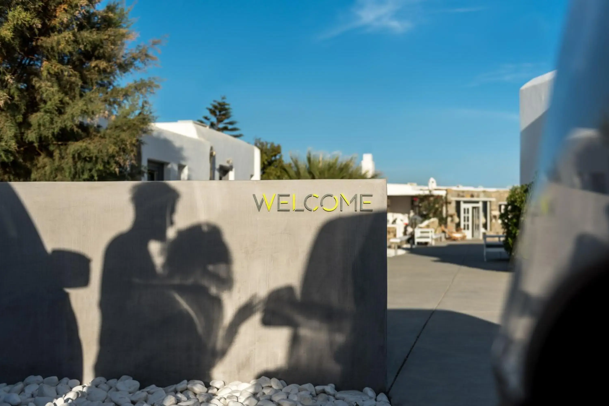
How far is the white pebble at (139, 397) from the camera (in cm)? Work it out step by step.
Edge pixels: (130, 398), (147, 394)
Physical size ≈ 14.3 cm
Apparent size = √((147 - 130)² + (398 - 394)²) = 17 px
Focal length ≈ 600 px
Depth = focal length × physical size / apparent size = 600 × 14.3 / 17 = 504.7 cm
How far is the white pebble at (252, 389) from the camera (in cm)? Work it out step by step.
Edge pixels: (244, 390), (261, 385)
Physical size ≈ 15.2 cm
Apparent size = √((261 - 244)² + (390 - 385)²) = 18 px
Depth = focal length × physical size / apparent size = 600 × 15.2 / 18 = 506.7 cm
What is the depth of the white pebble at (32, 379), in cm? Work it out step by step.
Edge pixels: (23, 380), (43, 379)
Physical size ≈ 17.2 cm
Apparent size = √((43 - 23)² + (380 - 379)²) = 20 px
Depth = focal length × physical size / apparent size = 600 × 17.2 / 20 = 516.0 cm
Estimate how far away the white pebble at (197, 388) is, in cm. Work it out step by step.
Edge pixels: (187, 388), (206, 387)
Physical size ≈ 15.6 cm
Apparent size = √((206 - 187)² + (388 - 387)²) = 19 px
Depth = focal length × physical size / apparent size = 600 × 15.6 / 19 = 492.6 cm
